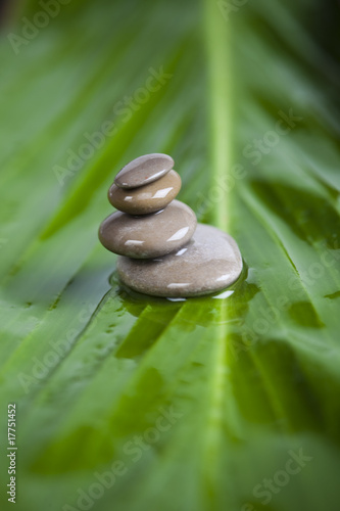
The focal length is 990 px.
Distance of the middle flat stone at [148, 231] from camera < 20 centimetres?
Nope
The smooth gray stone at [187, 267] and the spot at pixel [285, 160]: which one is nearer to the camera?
The smooth gray stone at [187, 267]
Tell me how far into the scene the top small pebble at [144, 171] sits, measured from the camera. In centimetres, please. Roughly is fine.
44 centimetres
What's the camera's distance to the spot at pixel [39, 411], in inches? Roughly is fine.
15 inches
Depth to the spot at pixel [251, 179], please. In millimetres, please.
542 millimetres
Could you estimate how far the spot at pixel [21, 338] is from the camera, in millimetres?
429 millimetres
